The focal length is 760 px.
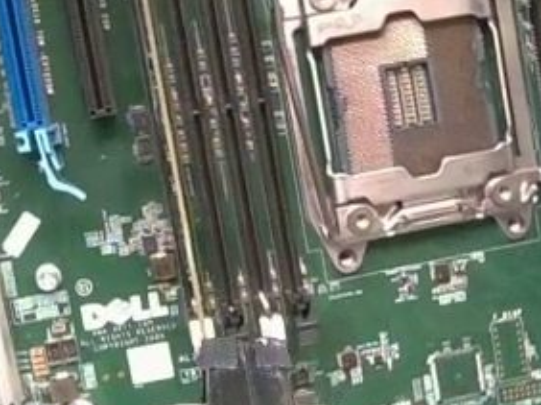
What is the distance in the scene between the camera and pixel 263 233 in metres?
0.236

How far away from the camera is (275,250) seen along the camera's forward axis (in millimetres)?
237

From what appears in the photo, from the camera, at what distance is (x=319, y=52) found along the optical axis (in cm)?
23.2

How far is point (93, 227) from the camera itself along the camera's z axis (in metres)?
0.231

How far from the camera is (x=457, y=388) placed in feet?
0.843

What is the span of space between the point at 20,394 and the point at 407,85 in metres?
0.153

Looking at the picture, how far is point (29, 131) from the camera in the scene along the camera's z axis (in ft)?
0.700

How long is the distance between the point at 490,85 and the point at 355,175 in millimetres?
52

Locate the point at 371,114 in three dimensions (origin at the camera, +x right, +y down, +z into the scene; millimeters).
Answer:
(31, -28, 237)

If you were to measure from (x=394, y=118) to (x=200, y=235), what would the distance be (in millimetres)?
70

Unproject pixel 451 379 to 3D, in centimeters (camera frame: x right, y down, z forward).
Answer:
(5.8, 5.6, 25.6)

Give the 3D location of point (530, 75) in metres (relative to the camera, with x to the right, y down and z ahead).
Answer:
(0.083, -0.041, 0.246)

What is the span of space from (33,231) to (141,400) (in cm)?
6.3

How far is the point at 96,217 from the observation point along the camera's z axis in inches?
9.11

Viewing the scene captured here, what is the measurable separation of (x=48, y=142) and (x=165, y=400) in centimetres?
9.0

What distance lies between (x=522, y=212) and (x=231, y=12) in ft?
0.370

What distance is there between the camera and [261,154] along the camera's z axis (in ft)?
0.762

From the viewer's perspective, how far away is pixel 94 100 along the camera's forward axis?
21.9 centimetres
